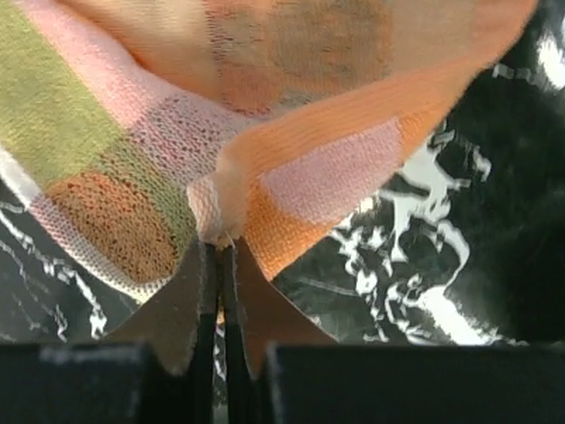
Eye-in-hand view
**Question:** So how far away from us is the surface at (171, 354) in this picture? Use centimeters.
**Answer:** 7.4

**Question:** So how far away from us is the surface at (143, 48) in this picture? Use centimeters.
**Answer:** 18.3

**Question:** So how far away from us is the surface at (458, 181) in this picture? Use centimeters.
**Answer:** 19.6

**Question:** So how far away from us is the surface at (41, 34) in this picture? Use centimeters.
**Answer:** 17.0

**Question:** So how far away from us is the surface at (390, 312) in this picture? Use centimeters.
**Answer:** 24.1

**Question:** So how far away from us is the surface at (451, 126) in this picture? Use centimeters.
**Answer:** 18.5

